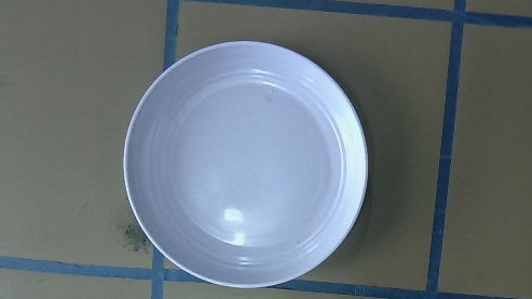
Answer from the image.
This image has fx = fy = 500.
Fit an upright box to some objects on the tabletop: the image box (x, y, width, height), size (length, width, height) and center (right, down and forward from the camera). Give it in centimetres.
1. white plate: [124, 42, 243, 245]; [19.4, 19.1, 2.5]; [-1.5, 1.6, 42.7] cm

